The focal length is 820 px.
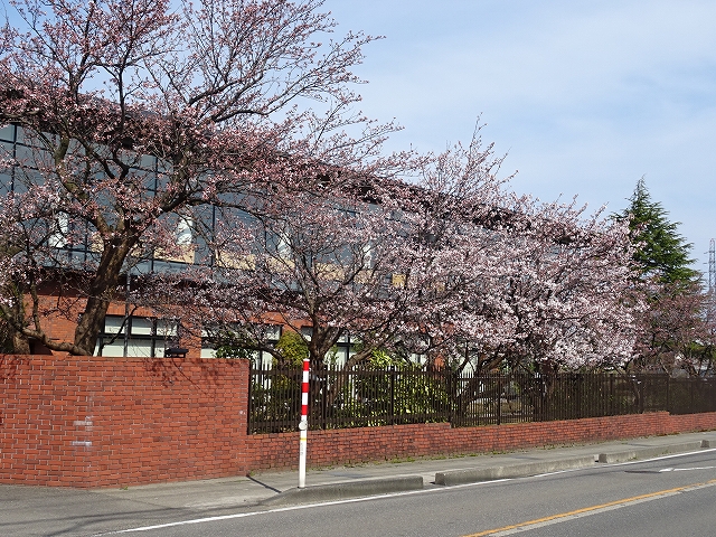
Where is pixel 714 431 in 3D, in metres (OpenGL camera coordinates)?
(14.35, -6.56, -33.22)

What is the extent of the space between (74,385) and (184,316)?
5.05 meters

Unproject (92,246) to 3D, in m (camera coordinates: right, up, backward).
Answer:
(-6.13, 0.50, -19.02)

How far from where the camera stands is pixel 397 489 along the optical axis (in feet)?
46.0

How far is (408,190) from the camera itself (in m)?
20.9

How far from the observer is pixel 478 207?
22.3 metres

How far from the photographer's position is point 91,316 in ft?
46.3

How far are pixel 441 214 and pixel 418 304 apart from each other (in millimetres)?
4020

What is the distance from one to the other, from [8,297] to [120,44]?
178 inches

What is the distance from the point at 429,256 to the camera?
19047 millimetres

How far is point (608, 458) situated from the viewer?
66.2 feet

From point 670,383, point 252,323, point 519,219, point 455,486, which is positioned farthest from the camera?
point 670,383

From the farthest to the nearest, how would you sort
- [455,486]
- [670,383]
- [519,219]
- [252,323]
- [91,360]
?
[670,383]
[519,219]
[252,323]
[455,486]
[91,360]

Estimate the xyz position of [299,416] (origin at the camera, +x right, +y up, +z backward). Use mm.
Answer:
(-1138, -2872, -15977)

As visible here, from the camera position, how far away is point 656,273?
34750 millimetres

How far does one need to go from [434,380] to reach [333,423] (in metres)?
3.51

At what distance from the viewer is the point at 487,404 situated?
2080 centimetres

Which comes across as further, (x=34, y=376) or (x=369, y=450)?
(x=369, y=450)

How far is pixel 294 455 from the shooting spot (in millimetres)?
15523

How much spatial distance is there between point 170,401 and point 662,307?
86.3 ft

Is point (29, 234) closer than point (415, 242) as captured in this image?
Yes

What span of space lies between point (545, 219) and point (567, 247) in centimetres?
119

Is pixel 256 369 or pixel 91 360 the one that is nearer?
pixel 91 360
